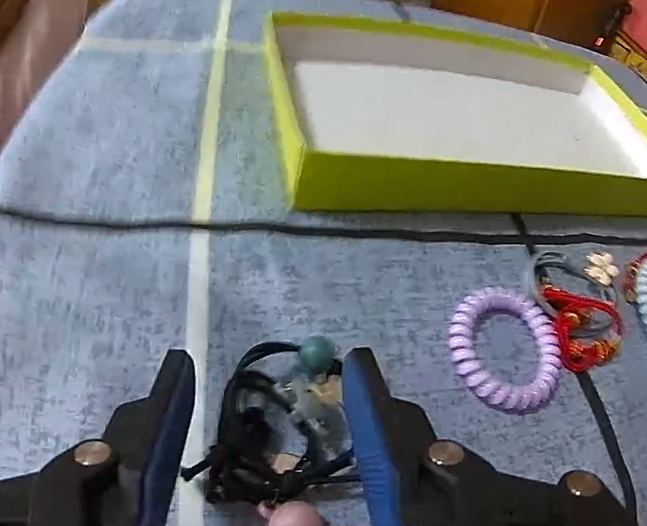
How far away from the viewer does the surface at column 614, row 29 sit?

94.3 centimetres.

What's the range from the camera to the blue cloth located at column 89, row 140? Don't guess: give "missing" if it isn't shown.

21.1 centimetres.

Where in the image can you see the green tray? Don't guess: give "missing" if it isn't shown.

column 465, row 178

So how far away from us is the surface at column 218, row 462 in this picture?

12.5 centimetres.

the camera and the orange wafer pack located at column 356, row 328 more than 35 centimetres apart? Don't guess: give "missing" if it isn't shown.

missing

